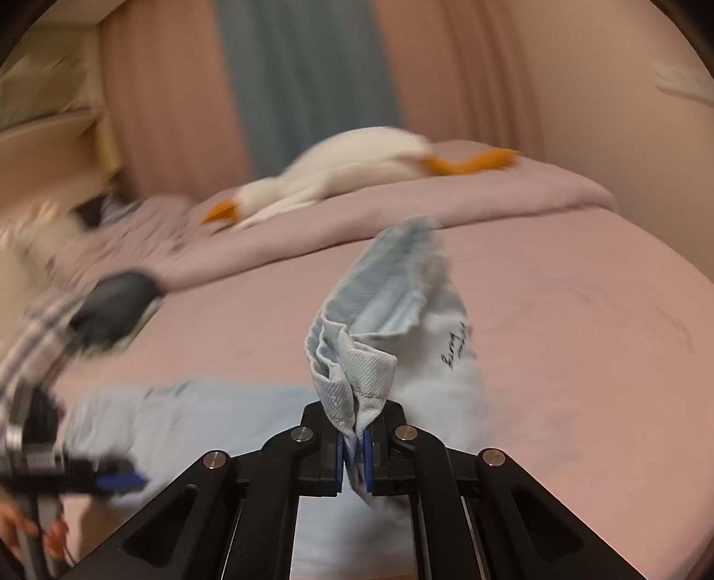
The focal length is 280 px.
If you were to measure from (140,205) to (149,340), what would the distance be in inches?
37.47

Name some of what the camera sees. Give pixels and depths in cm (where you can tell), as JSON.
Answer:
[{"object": "pants", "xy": [391, 312]}, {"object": "bed", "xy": [584, 358], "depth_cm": 20.0}]

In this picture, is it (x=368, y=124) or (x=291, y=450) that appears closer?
(x=291, y=450)

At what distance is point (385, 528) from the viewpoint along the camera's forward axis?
0.137m

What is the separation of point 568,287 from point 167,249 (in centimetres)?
93.3

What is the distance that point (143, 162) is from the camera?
3.390ft

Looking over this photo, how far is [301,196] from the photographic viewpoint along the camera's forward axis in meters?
0.662

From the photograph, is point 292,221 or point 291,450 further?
point 292,221

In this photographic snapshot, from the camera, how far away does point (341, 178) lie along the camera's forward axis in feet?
2.156

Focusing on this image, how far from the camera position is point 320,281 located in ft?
1.533

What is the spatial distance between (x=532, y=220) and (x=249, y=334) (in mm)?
546

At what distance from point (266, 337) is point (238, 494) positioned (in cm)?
32.4

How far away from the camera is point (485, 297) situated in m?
0.323

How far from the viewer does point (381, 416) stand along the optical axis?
0.090 metres

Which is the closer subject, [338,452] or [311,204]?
[338,452]

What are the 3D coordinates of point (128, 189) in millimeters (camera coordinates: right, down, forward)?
(-1210, -553, 1076)

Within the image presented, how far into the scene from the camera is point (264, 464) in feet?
0.208

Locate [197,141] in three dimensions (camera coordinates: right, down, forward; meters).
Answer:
(-0.748, -0.716, 1.057)
